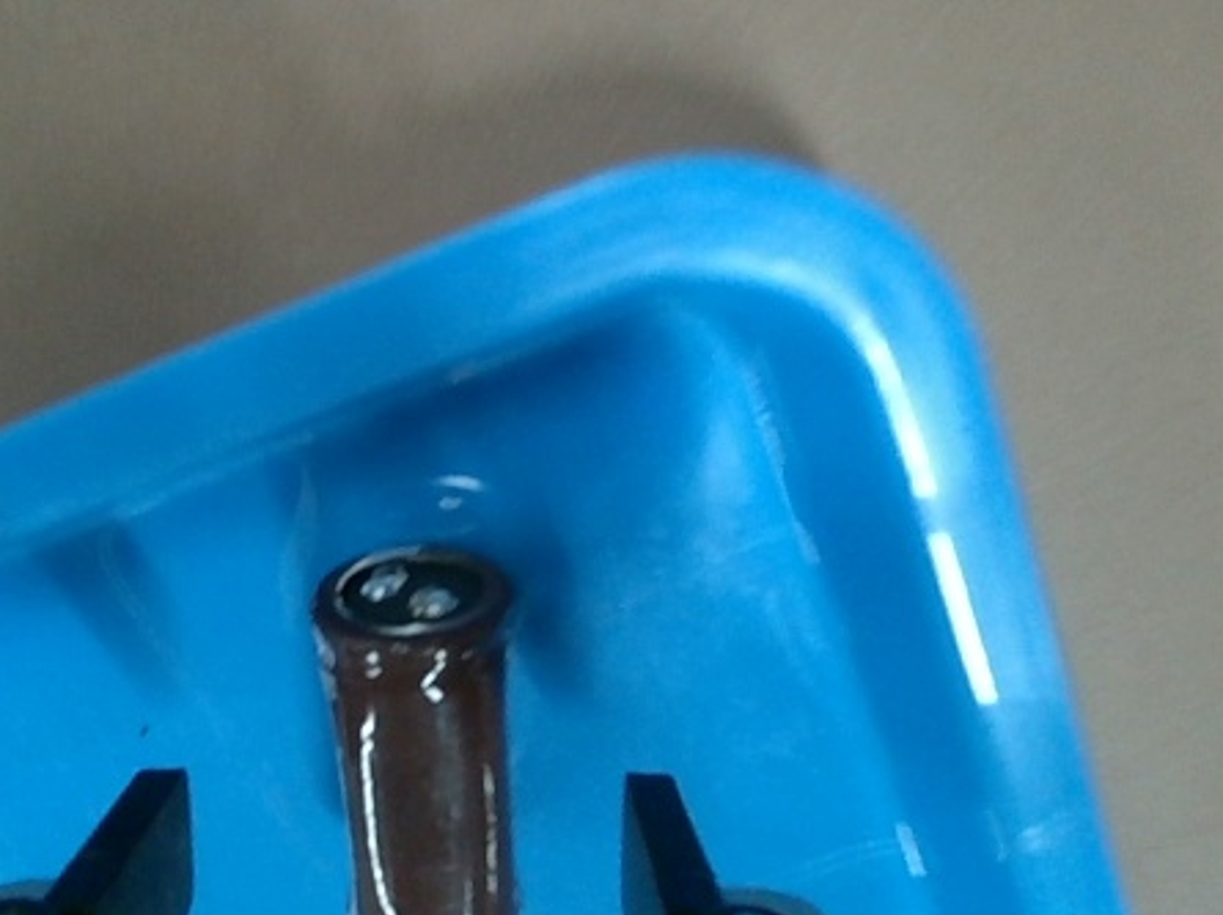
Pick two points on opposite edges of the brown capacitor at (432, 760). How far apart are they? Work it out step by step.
True span ≈ 2.5 cm
Opposite edges: (339, 762), (506, 759)
Apparent span = √((506 − 339)² + (762 − 759)²) = 167 px
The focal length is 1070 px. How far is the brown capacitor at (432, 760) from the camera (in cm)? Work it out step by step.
Depth = focal length × true span ÷ apparent span = 1070 × 2.5 ÷ 167 = 16.0 cm
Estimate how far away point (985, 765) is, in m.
0.150
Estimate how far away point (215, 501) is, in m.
0.167
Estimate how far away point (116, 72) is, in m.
0.146
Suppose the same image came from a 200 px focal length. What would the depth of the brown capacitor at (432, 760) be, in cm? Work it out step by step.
Depth = focal length × true span ÷ apparent span = 200 × 2.5 ÷ 167 = 3.0 cm
